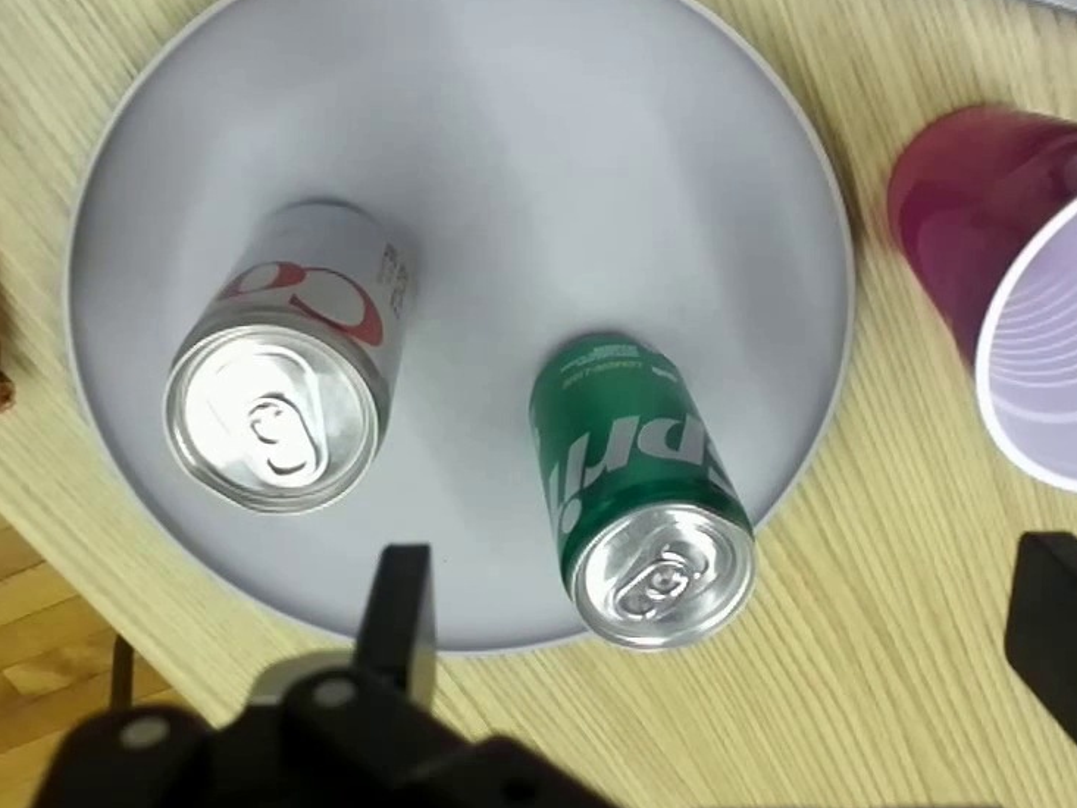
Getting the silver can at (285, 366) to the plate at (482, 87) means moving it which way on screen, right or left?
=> right
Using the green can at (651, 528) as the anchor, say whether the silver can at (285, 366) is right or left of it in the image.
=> left
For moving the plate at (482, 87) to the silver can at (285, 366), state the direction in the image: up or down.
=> down
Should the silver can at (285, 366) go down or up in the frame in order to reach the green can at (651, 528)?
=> down
